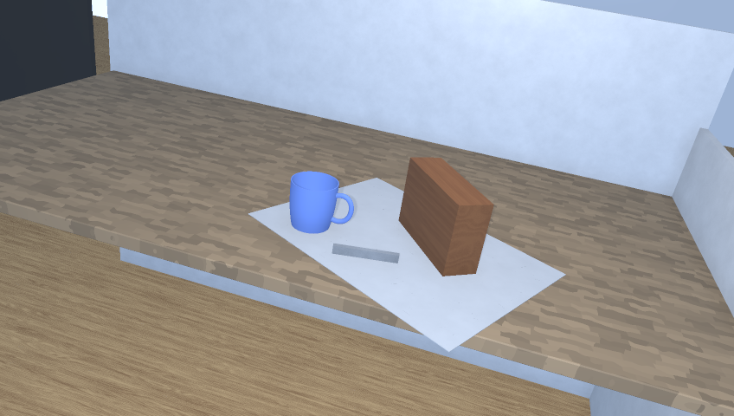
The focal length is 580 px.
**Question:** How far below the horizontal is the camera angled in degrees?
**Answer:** Approximately 26°.

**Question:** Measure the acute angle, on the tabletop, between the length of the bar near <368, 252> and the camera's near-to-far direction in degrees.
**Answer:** Approximately 89°.

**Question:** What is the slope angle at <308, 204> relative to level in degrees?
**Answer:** Approximately 88°.

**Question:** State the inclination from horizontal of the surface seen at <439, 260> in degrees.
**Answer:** Approximately 90°.

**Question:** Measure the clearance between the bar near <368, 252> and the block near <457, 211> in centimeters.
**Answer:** Approximately 6.4 cm.

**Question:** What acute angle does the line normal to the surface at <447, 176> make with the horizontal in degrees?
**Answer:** Approximately 90°.

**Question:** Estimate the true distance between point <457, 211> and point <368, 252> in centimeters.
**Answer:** Approximately 18.4 cm.

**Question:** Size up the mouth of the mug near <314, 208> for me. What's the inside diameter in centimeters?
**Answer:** Approximately 8.9 cm.

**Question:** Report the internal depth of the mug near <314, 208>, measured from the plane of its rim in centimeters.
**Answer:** Approximately 8.7 cm.

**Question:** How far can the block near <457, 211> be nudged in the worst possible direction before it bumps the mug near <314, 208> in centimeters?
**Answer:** Approximately 12.3 cm.

